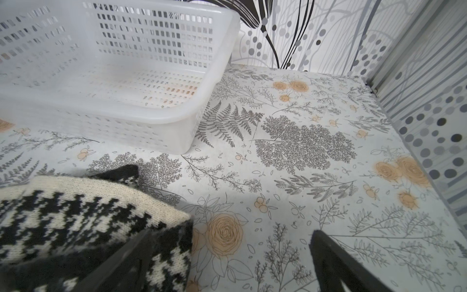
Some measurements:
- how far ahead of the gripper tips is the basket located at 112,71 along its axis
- Something like 30.0 centimetres.
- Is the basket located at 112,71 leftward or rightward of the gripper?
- Pretty sure it's left.
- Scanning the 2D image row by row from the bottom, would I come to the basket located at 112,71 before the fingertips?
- No.
